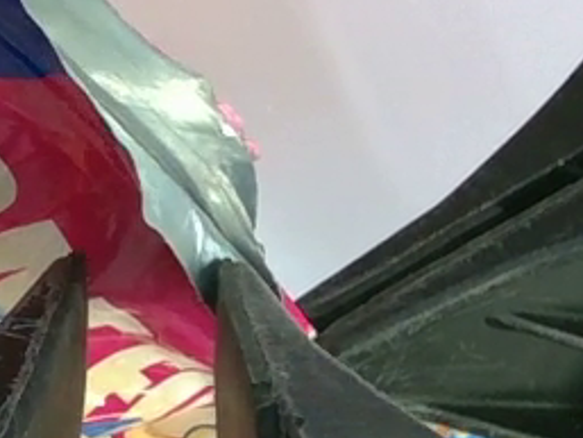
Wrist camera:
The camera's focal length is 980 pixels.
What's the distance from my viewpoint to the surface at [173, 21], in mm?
It's 648 mm away.
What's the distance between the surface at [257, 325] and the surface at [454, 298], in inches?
Close to 2.6 in.
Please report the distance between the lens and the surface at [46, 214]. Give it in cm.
It's about 14.5 cm away.
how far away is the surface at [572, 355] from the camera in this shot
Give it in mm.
Looks like 190 mm.
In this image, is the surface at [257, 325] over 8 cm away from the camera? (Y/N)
Y
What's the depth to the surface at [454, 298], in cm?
I'd estimate 17.2 cm.
